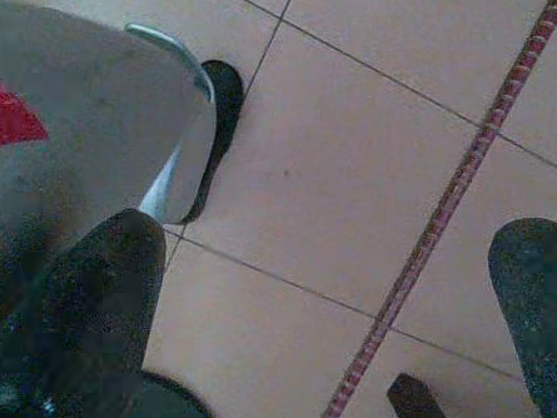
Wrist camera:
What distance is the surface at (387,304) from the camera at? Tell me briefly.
The surface at (387,304) lies at roughly 0.705m from the camera.
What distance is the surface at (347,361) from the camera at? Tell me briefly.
The surface at (347,361) lies at roughly 0.720m from the camera.
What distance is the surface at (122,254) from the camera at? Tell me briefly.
The surface at (122,254) lies at roughly 0.078m from the camera.
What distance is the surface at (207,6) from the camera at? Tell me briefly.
The surface at (207,6) lies at roughly 0.583m from the camera.
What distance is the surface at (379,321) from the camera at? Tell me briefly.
The surface at (379,321) lies at roughly 0.711m from the camera.
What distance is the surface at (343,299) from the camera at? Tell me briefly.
The surface at (343,299) lies at roughly 0.697m from the camera.
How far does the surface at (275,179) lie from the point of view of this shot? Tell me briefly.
The surface at (275,179) lies at roughly 0.644m from the camera.
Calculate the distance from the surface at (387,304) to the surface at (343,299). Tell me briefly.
Measured point to point, the surface at (387,304) and the surface at (343,299) are 0.063m apart.
